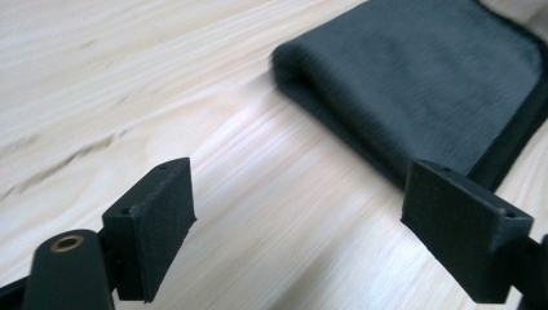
> the camera and the spot at pixel (336,142) less than 30 centimeters apart? (Y/N)
Y.
> the camera and the spot at pixel (511,191) less than 10 centimeters apart? (Y/N)
N.
> the camera and the spot at pixel (354,41) less than 40 centimeters apart? (Y/N)
Y.
> the camera and the spot at pixel (366,163) less than 7 centimeters apart? (Y/N)
N.
> the camera and the spot at pixel (26,258) less than 6 centimeters apart? (Y/N)
N.
> the camera and the spot at pixel (402,76) less than 10 centimeters apart? (Y/N)
N.
> Give the depth of the spot at pixel (400,244) relative to the camera.
About 14.4 centimeters.
